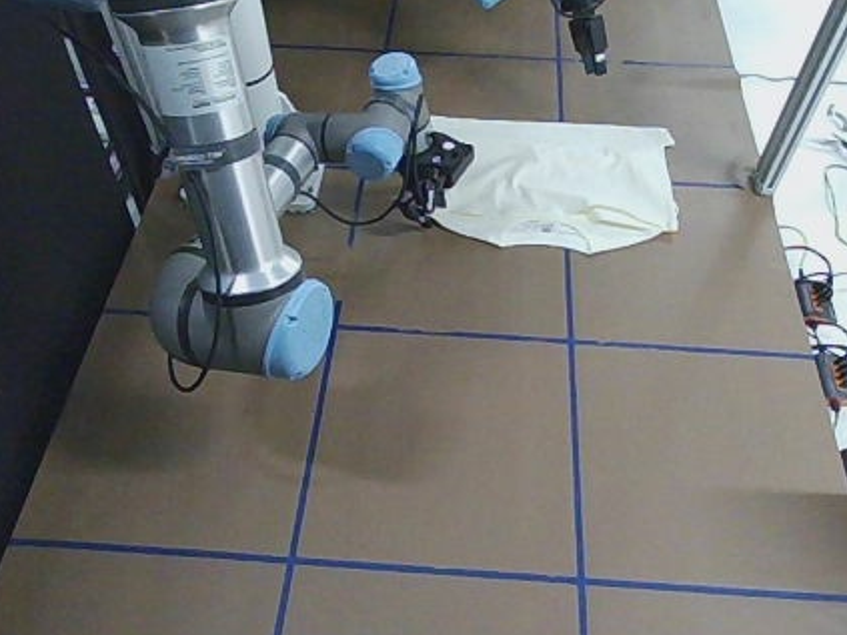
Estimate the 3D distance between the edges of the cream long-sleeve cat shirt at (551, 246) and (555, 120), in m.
0.326
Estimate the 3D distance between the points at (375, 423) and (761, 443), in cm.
59.0
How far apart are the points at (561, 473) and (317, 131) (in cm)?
62.5
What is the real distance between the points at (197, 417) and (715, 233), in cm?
98.1
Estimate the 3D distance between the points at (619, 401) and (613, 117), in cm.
71.3
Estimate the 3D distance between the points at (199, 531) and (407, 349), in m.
0.427
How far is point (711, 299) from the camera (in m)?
1.293
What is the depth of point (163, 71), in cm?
67.0
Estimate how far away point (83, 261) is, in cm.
128.2
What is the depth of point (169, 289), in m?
0.858
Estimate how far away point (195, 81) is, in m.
0.672
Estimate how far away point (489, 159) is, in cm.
146.7
